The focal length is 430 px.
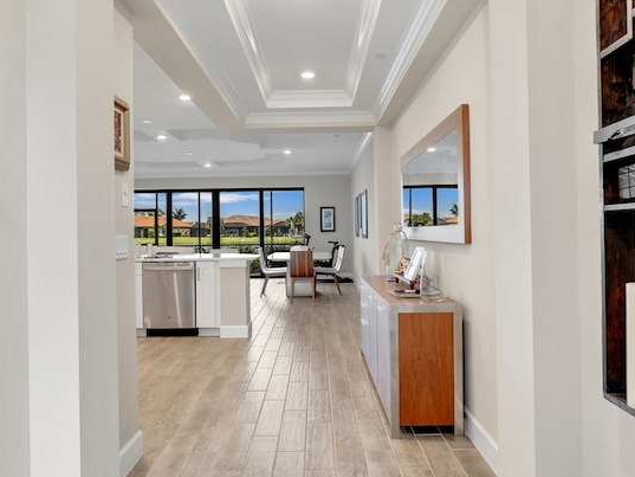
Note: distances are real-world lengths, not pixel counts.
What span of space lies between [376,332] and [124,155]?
2.01 metres

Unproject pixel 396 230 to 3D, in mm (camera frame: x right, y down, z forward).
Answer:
(710, -76, 3893)

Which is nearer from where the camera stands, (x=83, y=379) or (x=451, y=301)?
(x=83, y=379)

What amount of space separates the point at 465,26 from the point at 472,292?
1.58 m

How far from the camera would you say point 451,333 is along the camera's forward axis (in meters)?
2.60

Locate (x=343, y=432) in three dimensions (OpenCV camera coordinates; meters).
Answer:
(0.15, 1.17, 2.63)

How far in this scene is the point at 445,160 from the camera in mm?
2935

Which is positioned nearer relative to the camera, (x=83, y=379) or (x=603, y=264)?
(x=603, y=264)

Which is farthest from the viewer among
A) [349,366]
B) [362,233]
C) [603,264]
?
[362,233]

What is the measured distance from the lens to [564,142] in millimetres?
1547

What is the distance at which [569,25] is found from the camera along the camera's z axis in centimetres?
155

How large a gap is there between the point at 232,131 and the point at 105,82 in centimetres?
387

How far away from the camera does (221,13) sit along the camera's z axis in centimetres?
274

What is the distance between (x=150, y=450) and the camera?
7.95 feet

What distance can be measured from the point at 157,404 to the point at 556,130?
2966 millimetres

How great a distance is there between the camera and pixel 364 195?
7.54 metres

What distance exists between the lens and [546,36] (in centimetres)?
155

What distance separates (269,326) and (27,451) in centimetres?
415

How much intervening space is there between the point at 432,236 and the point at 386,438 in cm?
143

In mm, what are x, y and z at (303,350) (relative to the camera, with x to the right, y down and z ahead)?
(-150, 1155, 4448)

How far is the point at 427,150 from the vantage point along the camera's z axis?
3355 mm

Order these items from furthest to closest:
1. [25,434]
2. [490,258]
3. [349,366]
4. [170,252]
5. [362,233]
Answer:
[362,233] → [170,252] → [349,366] → [490,258] → [25,434]
